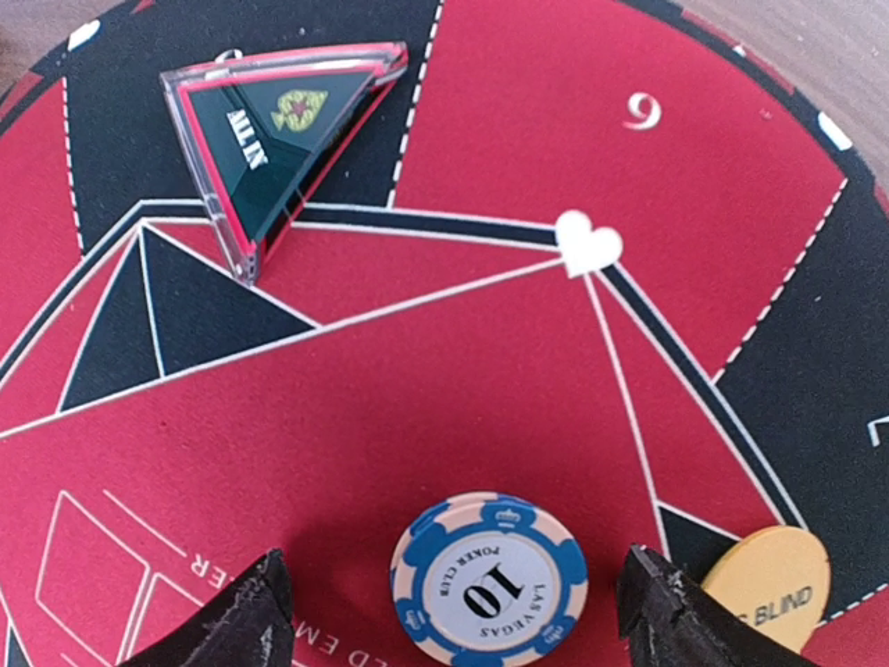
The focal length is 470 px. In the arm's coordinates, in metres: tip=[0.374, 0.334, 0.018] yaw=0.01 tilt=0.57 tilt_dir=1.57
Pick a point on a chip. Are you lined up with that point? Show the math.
Chip: pixel (489, 582)
Going straight down, the gripper lands at: (459, 582)
Offset right in the picture ≈ 0.006 m
Offset up in the picture ≈ 0.002 m
Picture right, in the arm's axes = (cos(yaw), sin(yaw)) = (cos(0.01), sin(0.01)) = (1.000, 0.010)
Picture up, in the arm's axes = (-sin(yaw), cos(yaw)) = (-0.010, 1.000)
Move = offset right × picture right + offset up × picture up = 0.006 × (1.000, 0.010) + 0.002 × (-0.010, 1.000) = (0.006, 0.002) m
Target = tip + move = (0.374, 0.334) + (0.006, 0.002) = (0.380, 0.336) m
Length of the move = √(0.006² + 0.002²) = 0.006 m
Lined up (within 0.02 m)? 0.006 < 0.02, so yes
